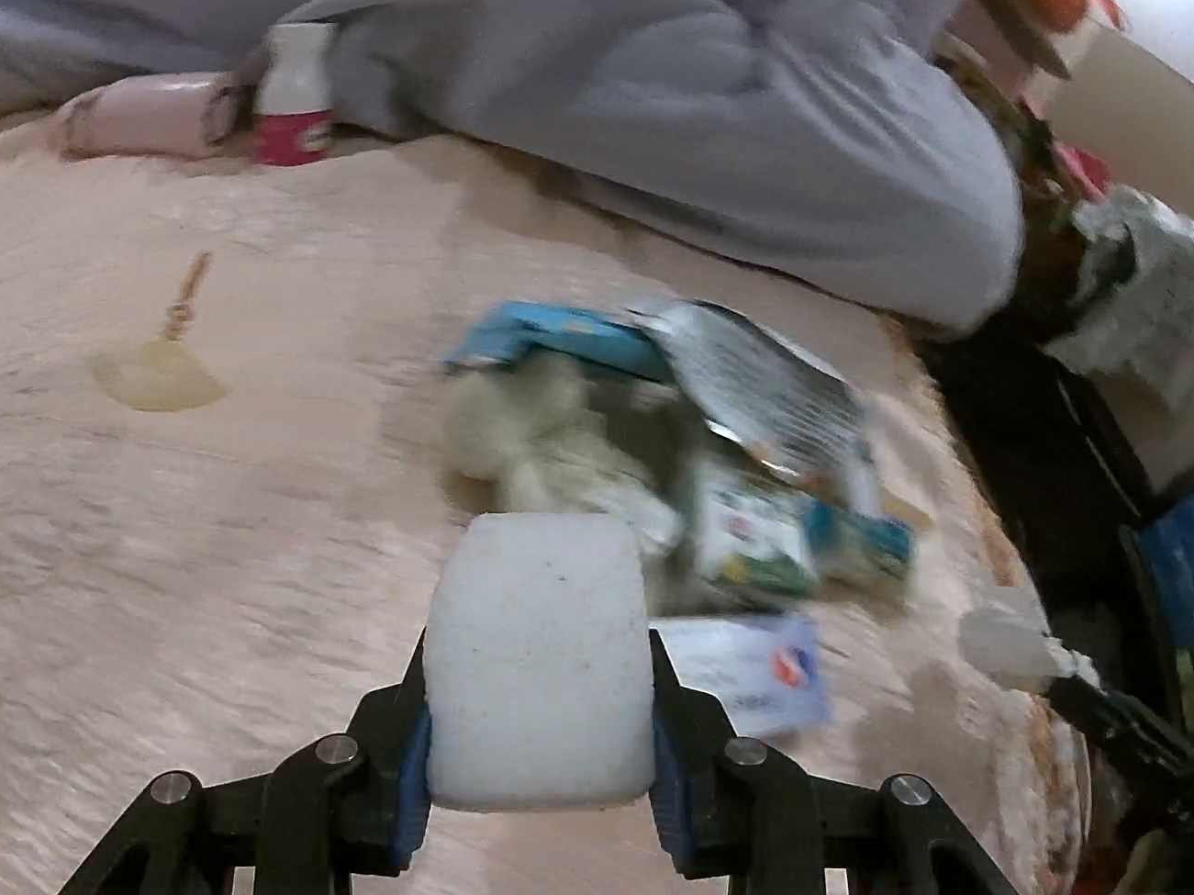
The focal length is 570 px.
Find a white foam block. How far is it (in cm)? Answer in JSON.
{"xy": [539, 660], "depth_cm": 9.3}
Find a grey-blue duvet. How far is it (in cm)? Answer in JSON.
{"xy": [594, 68], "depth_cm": 25.1}
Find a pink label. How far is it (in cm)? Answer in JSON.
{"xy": [294, 139], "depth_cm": 27.7}
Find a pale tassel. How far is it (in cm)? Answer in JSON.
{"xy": [158, 366], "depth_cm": 20.5}
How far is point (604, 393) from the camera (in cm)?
21.7
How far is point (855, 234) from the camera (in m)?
0.28
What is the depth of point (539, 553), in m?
0.10
